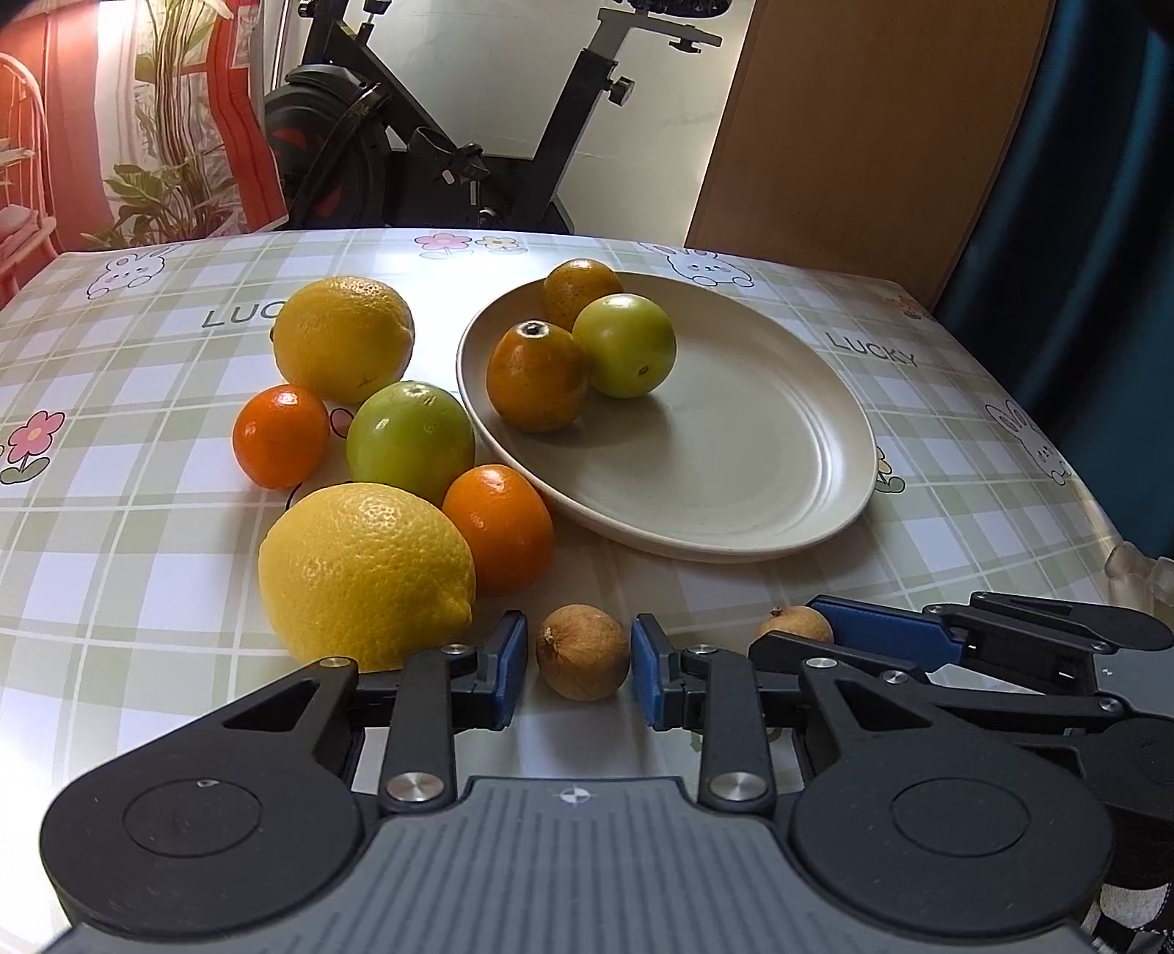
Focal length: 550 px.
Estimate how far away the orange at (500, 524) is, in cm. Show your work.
Actual size: about 3.8 cm
Edges: (476, 467), (527, 585)
Apparent size = sqrt((527 - 476)^2 + (585 - 467)^2) = 129 px
Depth = focal length * actual size / apparent size = 550 * 3.8 / 129 = 16.2 cm
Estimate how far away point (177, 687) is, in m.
0.124
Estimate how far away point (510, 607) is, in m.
0.166
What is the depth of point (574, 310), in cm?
24.1
